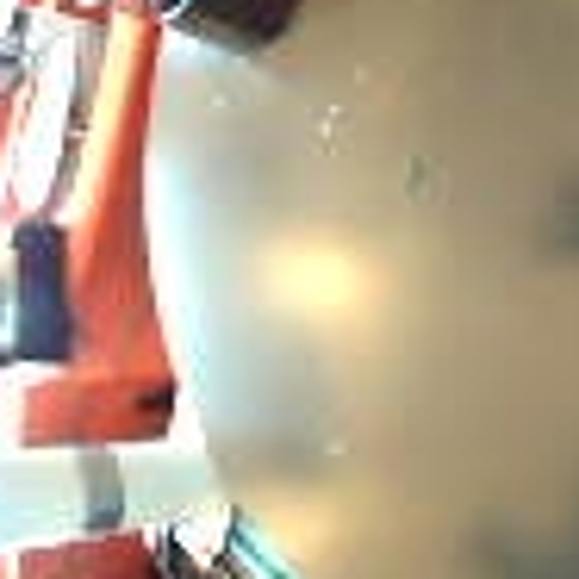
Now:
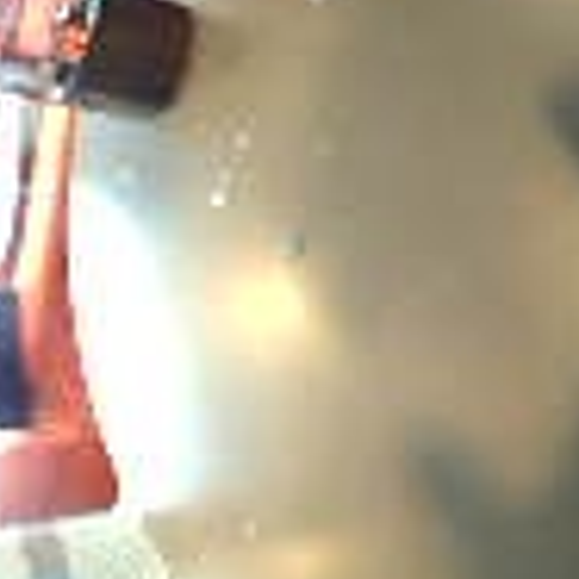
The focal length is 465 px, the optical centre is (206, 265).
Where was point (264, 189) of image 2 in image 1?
[370, 128]
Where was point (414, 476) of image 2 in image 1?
[513, 395]
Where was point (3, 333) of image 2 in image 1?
[50, 267]
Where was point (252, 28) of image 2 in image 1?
out of view
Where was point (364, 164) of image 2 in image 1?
[484, 106]
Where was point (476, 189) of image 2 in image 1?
out of view
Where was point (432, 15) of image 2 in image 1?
out of view
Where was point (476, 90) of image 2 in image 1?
out of view
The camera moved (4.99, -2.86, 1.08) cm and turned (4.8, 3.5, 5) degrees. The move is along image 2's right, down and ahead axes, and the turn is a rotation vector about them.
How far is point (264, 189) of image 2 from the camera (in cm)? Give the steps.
Match in image 1: (370, 128)
Lens distortion: too large to triangulate
Estimated depth: about 28.8 cm
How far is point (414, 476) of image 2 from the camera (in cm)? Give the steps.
Match in image 1: (513, 395)
Lens distortion: too large to triangulate
Estimated depth: about 19.2 cm
